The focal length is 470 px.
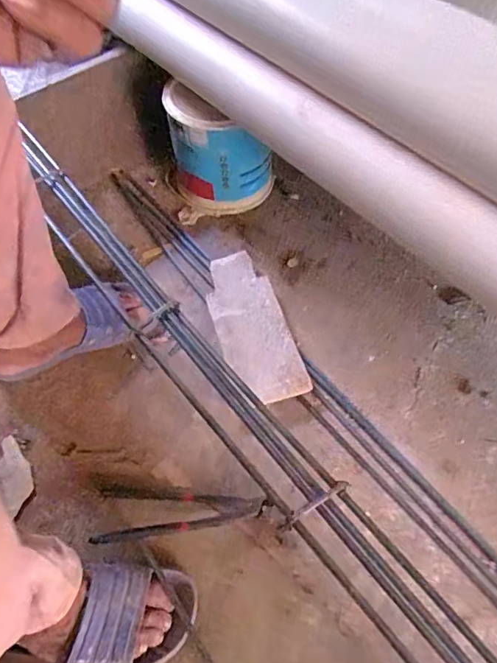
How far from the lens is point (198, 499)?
0.633 meters

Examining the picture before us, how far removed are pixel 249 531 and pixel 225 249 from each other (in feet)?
1.534

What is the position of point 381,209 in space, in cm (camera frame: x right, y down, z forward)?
(16.0, -14.6, 56.6)

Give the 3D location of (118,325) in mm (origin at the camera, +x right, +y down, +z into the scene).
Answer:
(-201, -10, 739)

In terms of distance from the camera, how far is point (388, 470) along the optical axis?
0.641 metres

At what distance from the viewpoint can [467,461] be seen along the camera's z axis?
65.6 cm

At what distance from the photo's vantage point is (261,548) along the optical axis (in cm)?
60.3

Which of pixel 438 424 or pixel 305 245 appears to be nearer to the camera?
pixel 438 424

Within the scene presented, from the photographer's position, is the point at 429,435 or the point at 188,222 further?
the point at 188,222

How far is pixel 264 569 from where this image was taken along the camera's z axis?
0.595 m

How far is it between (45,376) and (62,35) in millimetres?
584

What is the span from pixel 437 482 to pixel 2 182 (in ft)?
2.062

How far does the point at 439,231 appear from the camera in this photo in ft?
1.691

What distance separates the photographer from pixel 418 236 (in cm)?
54.8

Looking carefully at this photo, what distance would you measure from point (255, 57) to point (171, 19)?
0.597 ft

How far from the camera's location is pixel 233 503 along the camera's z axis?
622 mm

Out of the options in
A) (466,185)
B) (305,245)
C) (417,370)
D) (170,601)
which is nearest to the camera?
(466,185)

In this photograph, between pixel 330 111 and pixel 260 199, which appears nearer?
pixel 330 111

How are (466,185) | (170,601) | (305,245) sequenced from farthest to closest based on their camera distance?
(305,245)
(170,601)
(466,185)

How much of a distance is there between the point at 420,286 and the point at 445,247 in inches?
11.81

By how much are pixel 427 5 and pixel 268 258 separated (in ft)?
1.403

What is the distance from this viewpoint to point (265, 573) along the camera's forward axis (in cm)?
59.4

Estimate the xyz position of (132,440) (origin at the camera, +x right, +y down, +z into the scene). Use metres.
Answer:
(-0.167, 0.158, 0.690)
